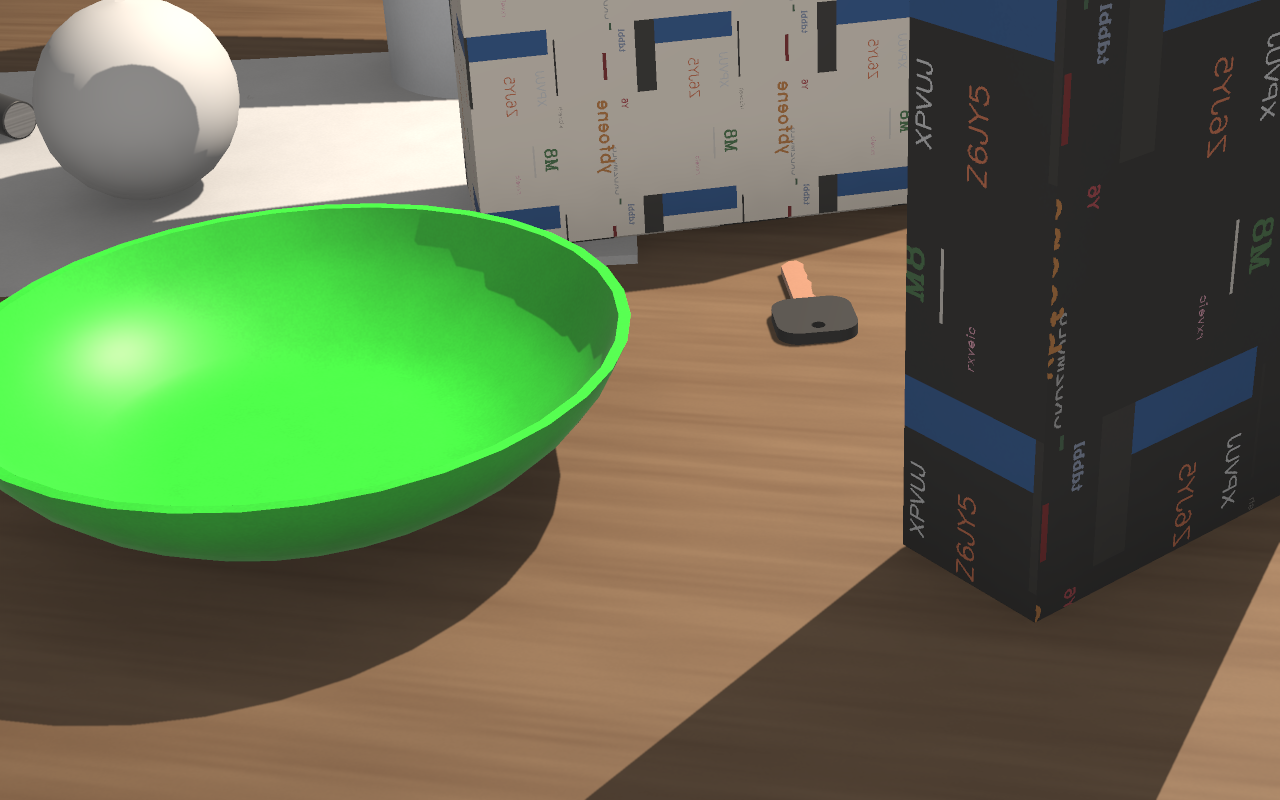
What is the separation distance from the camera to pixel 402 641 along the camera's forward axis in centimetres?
43.8

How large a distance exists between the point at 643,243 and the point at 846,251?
0.209 ft

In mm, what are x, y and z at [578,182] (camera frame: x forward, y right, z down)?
(610, -19, -67)

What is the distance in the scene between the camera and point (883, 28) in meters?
0.60

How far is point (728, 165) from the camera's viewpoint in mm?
616

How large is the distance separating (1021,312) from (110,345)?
0.840 ft

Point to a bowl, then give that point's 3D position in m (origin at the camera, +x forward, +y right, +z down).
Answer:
(299, 377), at (0.545, -0.093, -0.006)

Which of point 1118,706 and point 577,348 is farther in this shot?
point 577,348

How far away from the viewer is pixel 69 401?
51.5cm

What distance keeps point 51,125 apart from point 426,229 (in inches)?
6.19

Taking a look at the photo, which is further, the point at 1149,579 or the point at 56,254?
the point at 56,254

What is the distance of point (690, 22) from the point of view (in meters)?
0.59

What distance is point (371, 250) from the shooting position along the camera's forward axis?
0.56 m

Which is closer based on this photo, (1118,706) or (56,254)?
(1118,706)

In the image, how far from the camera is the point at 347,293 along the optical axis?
559 millimetres

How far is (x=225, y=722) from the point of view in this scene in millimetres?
415

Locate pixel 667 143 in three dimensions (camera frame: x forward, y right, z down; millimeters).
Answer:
(609, 8, -79)

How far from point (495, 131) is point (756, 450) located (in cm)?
15.1
